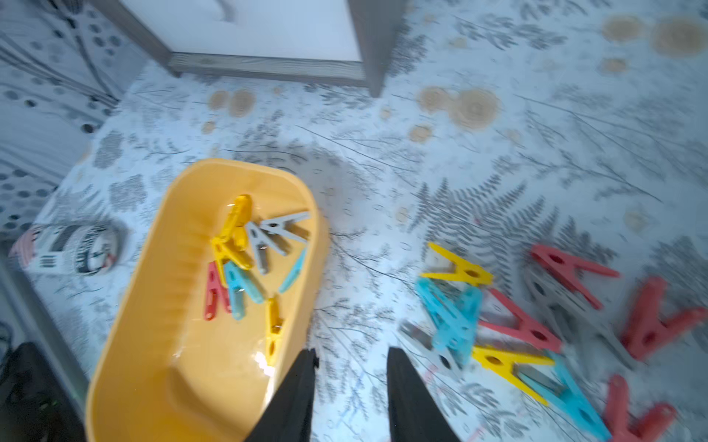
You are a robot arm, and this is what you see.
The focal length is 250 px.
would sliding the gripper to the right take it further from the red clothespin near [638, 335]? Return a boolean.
false
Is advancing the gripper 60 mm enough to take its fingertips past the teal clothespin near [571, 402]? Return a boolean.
true
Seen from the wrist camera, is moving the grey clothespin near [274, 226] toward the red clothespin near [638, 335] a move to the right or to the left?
right
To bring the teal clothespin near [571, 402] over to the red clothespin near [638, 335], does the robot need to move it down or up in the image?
up
